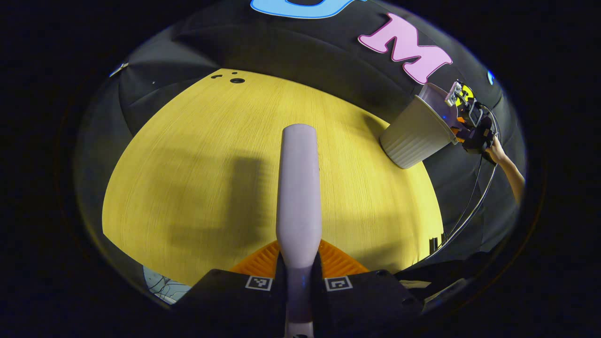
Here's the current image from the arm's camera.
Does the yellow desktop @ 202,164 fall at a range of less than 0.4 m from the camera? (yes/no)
Yes.
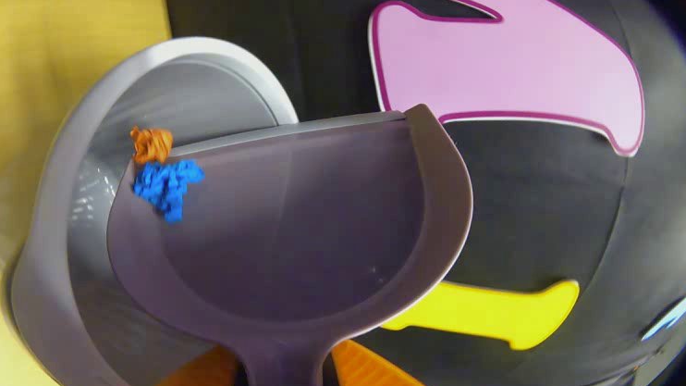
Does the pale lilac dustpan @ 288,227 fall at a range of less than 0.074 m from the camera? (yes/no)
No.
